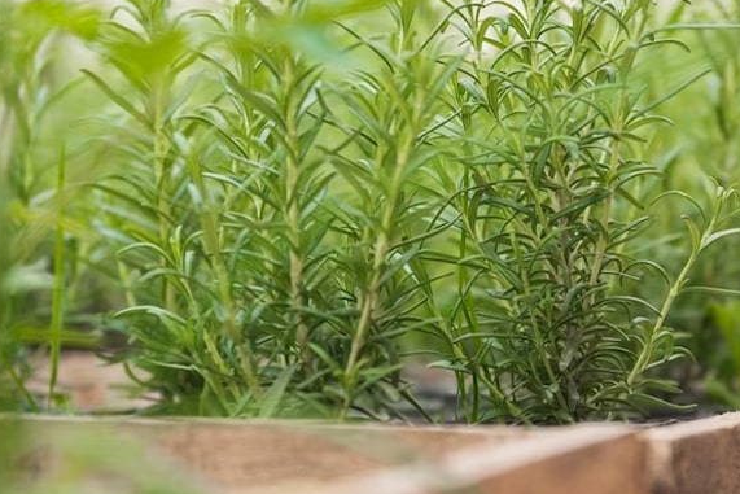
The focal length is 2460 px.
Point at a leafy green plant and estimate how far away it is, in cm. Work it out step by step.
Location: (406, 175)
Endpoints: (127, 170), (732, 197)
Apparent size = sqrt((732 - 127)**2 + (197 - 170)**2) = 606 px
Actual size ~ 24.7 cm
Distance = focal length * actual size / apparent size = 2460 * 24.7 / 606 = 100.3 cm
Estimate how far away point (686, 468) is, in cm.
94.8
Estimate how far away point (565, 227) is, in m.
0.994
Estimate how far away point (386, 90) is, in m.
0.973
